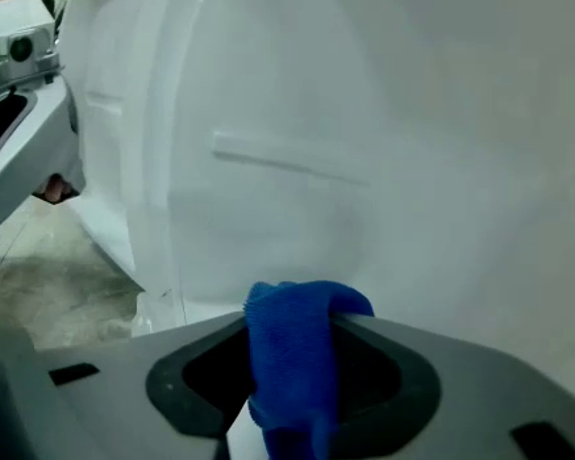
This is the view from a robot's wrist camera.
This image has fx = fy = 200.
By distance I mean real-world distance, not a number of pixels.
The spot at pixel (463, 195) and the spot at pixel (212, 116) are 0.190 meters apart.
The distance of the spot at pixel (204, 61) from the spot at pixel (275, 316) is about 0.153 meters.
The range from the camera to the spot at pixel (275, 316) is 0.090 meters.
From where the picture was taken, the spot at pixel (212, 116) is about 0.114 meters away.
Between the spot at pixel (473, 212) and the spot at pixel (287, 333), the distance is 0.152 meters.
